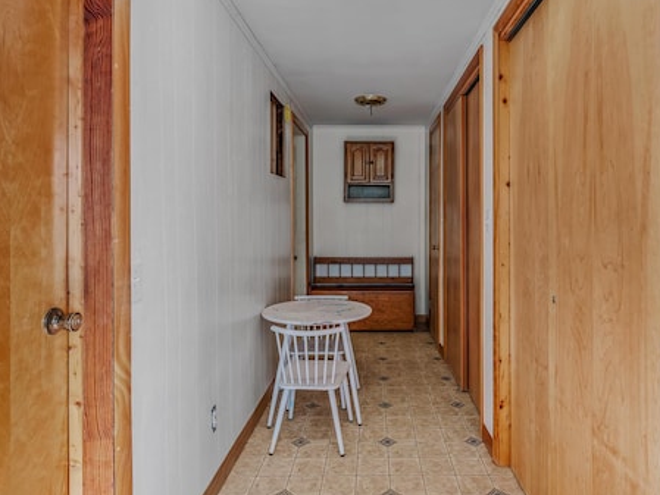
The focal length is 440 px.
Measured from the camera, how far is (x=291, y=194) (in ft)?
13.6

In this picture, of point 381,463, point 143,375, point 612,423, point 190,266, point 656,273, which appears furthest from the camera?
point 381,463

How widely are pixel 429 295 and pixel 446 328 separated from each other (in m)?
1.14

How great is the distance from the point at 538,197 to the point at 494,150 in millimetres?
561

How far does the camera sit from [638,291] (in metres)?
1.07

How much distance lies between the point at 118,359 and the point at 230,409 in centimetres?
116

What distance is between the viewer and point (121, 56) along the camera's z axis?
1353 millimetres

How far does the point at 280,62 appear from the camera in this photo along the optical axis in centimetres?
318

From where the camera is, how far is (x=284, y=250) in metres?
3.87

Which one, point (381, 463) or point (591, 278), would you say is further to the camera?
point (381, 463)

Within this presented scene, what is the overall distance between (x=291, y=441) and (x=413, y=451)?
2.35 feet

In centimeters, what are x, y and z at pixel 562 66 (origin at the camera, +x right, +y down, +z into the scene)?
(81, -63, 144)

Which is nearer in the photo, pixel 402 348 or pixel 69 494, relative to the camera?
pixel 69 494

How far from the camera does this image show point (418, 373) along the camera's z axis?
12.4 feet

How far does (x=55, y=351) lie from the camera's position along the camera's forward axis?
1.32 metres

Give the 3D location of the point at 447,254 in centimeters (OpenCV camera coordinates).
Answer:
(107, 6, 395)

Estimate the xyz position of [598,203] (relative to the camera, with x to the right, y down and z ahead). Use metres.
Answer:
(0.79, -0.13, 1.23)

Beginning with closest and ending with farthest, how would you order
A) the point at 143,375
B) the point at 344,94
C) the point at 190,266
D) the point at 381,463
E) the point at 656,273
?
the point at 656,273 → the point at 143,375 → the point at 190,266 → the point at 381,463 → the point at 344,94

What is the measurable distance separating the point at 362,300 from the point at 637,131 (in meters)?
4.22

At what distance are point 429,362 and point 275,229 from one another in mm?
1887

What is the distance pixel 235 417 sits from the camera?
2531 mm

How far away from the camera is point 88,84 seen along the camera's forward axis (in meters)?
1.34

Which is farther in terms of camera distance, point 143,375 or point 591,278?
point 143,375
